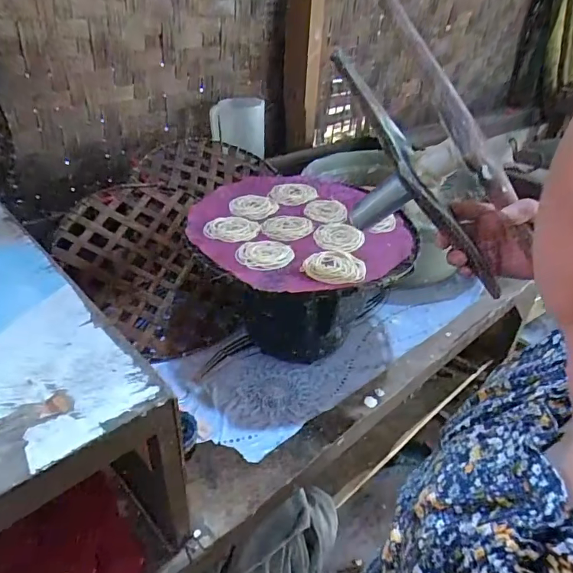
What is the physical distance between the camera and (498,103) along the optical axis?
5.342 ft

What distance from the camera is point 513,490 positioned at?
24.8 cm

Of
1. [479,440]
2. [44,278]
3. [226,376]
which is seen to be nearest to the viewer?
[479,440]

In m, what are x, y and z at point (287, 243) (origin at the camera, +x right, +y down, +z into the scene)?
(0.001, -0.063, 0.661)

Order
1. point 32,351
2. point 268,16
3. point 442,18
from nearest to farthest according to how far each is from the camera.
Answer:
point 32,351, point 268,16, point 442,18

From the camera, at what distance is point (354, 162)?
1091 mm

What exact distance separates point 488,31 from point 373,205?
4.255ft

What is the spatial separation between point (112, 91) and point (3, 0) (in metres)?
0.21

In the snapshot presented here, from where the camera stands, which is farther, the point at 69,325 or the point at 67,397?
the point at 69,325

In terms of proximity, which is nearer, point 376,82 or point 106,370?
point 106,370

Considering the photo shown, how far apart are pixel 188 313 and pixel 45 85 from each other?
0.51m

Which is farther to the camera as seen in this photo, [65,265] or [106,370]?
[65,265]

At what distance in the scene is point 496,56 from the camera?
151.1 centimetres

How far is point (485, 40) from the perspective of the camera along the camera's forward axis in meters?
1.44

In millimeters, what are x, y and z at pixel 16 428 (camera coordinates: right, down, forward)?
(-214, 113, 358)

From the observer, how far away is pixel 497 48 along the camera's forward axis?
1497mm

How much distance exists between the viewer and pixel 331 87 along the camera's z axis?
122.4cm

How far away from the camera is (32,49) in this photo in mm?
790

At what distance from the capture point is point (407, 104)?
1433mm

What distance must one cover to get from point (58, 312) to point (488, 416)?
419 millimetres

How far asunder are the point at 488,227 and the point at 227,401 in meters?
0.44

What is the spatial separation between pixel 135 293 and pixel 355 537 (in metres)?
0.96

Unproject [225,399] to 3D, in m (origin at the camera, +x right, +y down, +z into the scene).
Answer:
(-0.092, 0.173, 0.689)
